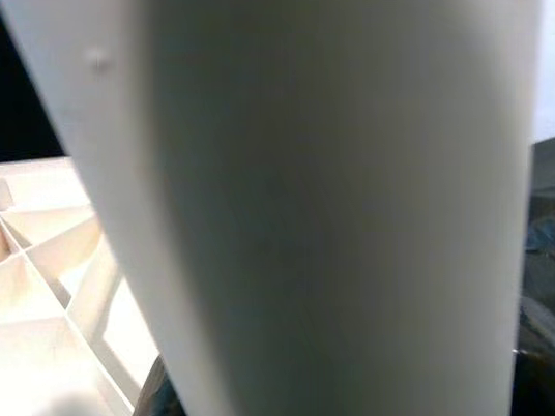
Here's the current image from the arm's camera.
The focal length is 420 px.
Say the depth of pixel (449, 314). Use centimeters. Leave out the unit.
5.2
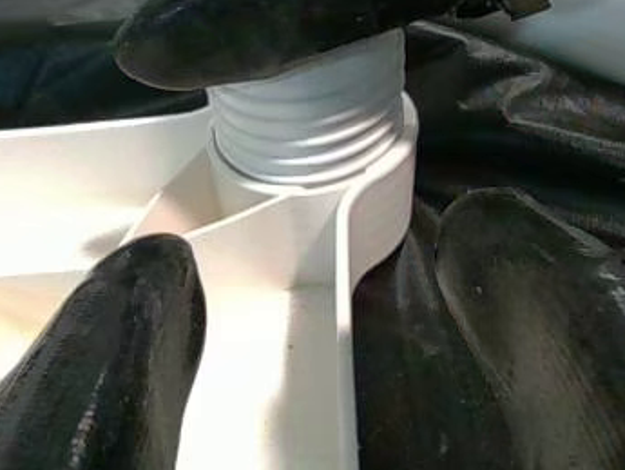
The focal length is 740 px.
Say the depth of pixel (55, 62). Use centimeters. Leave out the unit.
23.8
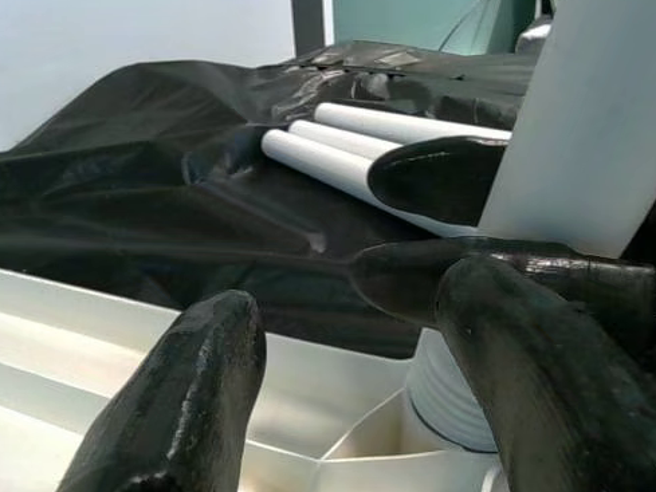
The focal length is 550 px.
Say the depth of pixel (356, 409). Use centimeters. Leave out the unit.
20.6
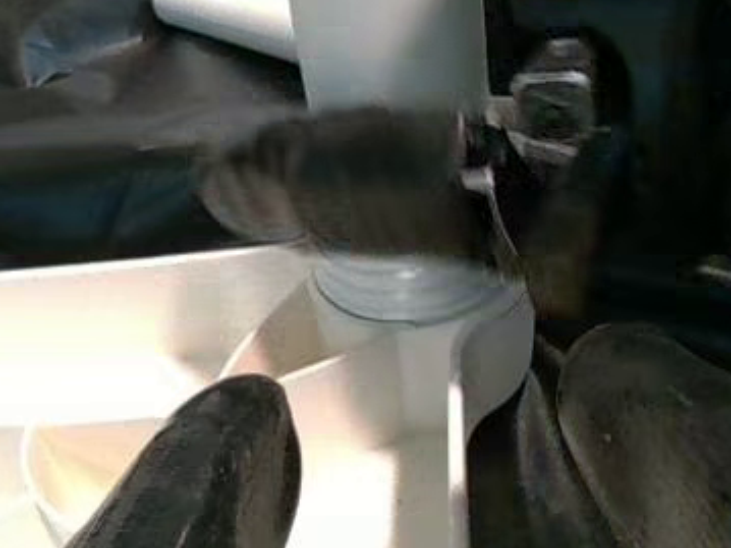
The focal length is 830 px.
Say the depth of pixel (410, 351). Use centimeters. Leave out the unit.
17.4
